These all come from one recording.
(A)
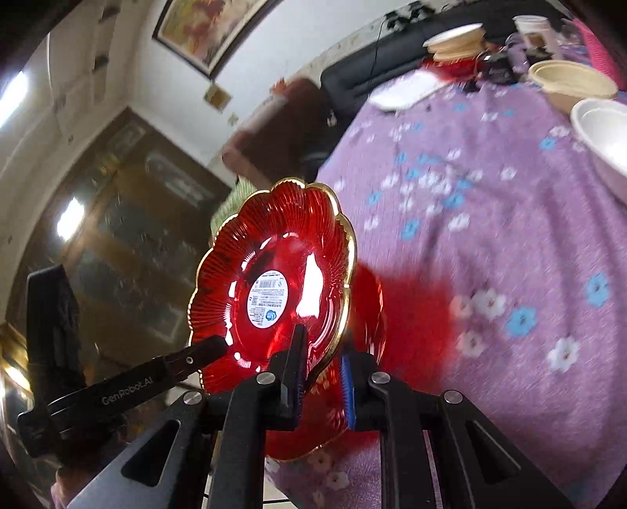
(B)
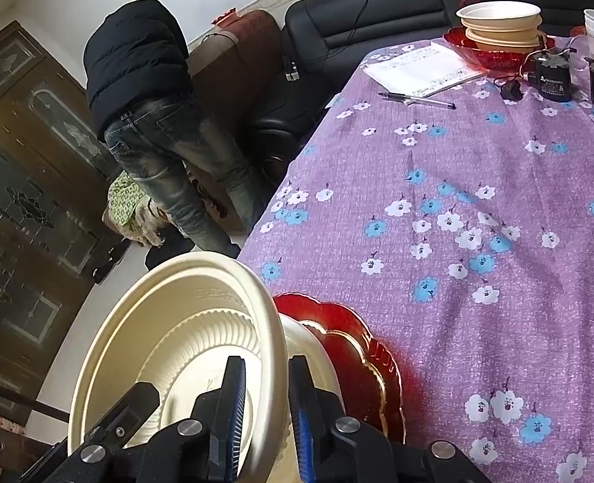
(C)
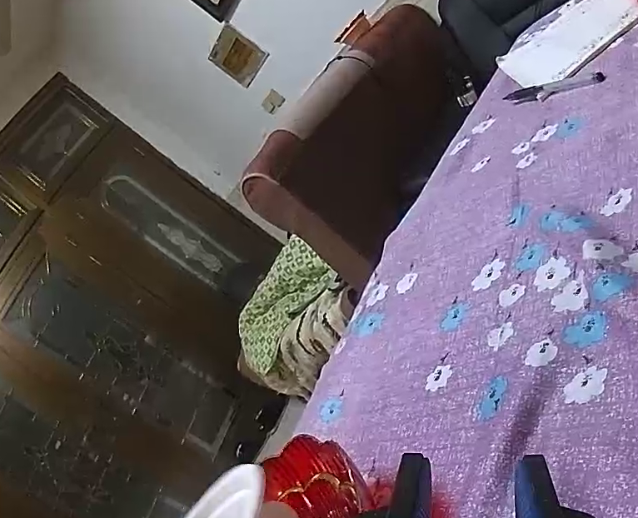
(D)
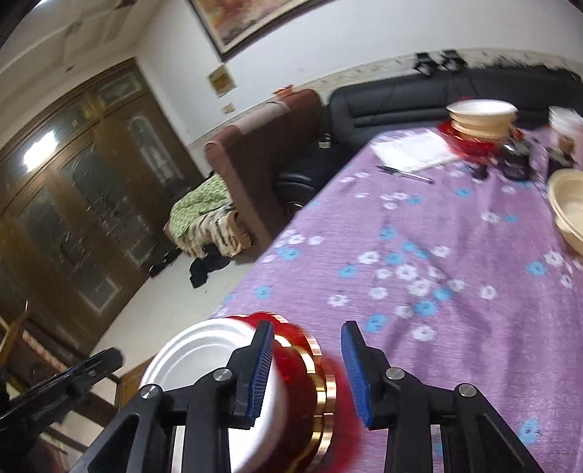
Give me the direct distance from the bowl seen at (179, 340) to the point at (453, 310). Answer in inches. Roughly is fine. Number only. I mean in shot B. 8
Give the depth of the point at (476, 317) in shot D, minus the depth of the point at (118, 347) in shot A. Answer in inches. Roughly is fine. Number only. -72
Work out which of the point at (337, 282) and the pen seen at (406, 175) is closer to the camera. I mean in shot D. point at (337, 282)
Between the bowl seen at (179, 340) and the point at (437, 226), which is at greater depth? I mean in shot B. point at (437, 226)
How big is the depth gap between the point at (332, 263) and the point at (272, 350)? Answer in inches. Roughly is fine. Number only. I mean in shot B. 8
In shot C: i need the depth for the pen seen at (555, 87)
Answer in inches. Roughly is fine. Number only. 16
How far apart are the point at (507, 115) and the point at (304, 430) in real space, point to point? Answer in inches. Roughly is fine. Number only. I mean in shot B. 17
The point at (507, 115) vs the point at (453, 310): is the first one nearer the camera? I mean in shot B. no
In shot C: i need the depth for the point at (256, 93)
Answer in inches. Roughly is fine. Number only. 106
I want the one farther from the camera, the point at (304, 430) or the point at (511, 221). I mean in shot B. point at (511, 221)
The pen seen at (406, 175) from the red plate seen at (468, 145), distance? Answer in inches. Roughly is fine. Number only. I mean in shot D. 6
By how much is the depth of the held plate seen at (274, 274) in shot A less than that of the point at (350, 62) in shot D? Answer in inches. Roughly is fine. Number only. 49
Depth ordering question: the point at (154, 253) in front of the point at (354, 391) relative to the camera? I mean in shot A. no
